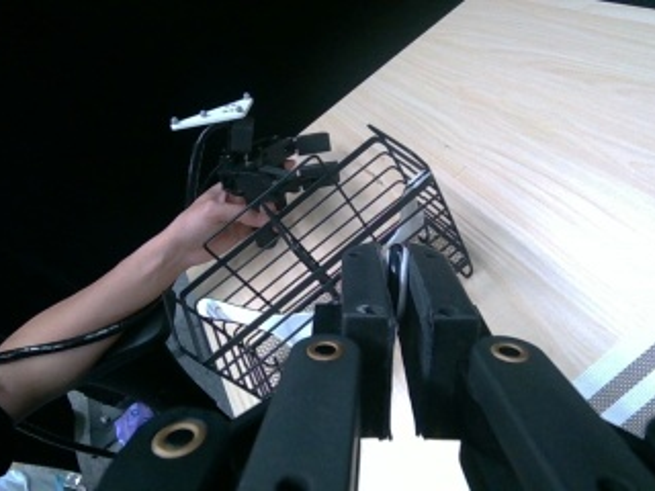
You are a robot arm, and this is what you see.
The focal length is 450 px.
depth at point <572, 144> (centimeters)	41.3
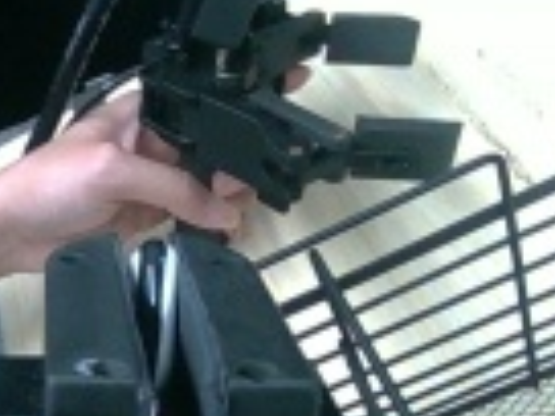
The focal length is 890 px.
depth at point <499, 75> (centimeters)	48.0
